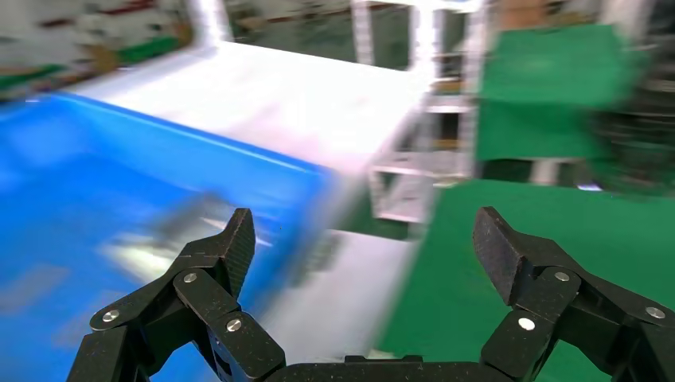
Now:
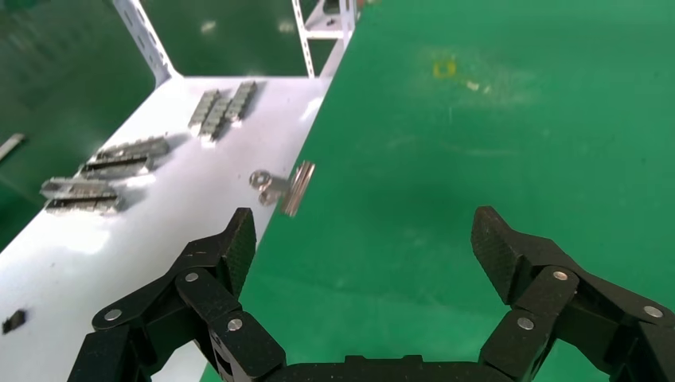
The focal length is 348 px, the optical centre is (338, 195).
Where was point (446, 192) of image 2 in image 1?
out of view
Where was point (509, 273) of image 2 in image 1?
on the gripper
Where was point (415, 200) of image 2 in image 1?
out of view
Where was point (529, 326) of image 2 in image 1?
on the gripper
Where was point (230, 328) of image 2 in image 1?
on the gripper
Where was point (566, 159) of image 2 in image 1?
out of view
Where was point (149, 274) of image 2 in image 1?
out of view
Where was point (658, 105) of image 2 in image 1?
out of view
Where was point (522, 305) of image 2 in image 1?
on the gripper
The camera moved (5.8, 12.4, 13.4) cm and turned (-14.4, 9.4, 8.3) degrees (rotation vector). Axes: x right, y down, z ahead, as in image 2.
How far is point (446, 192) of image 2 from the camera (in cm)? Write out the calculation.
Match in image 1: out of view, so can't triangulate
Depth ≈ 35.3 cm
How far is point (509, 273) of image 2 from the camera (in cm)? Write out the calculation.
Match in image 1: it moves with the camera, so can't triangulate
Depth ≈ 12.3 cm
